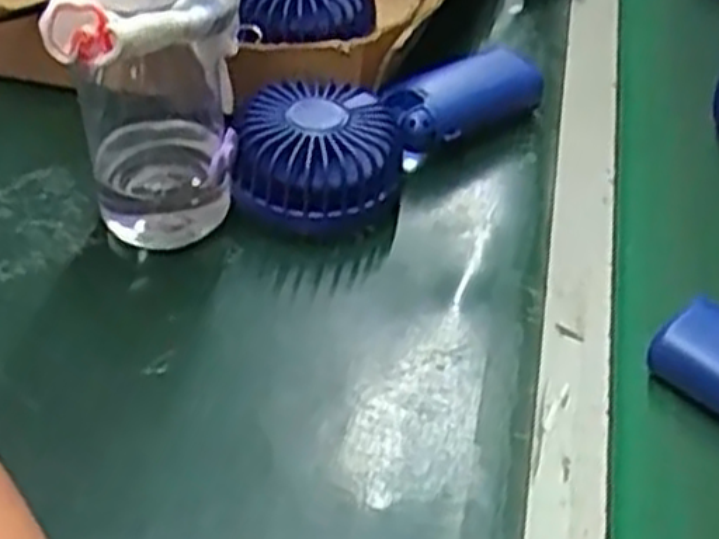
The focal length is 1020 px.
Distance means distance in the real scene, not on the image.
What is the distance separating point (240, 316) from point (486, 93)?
8.04 inches

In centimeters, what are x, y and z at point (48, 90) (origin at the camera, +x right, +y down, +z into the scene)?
(-17.2, -9.9, 56.4)

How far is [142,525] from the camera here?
39.2 cm

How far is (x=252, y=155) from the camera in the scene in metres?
0.49

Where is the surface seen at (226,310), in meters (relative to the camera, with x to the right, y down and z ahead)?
(-0.061, 0.019, 0.470)

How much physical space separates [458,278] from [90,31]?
0.643 feet

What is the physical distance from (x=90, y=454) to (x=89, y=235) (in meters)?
0.13

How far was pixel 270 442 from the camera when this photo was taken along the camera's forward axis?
417 mm

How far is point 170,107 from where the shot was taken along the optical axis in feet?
1.57

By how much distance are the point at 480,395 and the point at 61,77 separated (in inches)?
11.76

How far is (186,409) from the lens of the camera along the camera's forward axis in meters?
0.43

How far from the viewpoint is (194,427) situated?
42.2 cm

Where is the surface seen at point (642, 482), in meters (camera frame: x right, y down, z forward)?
(0.143, 0.108, 0.518)

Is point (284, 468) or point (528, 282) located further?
point (528, 282)

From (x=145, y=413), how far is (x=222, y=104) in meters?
0.15

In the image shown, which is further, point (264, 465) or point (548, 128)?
point (548, 128)

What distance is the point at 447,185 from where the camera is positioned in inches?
21.36

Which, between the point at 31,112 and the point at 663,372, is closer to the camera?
the point at 663,372

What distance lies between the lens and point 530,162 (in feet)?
1.78

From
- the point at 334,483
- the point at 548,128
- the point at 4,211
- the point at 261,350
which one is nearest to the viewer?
the point at 334,483

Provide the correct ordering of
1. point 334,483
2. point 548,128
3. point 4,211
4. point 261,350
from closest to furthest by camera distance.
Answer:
1. point 334,483
2. point 261,350
3. point 4,211
4. point 548,128

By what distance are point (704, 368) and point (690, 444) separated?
0.05 m

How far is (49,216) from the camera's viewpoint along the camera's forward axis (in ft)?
1.66
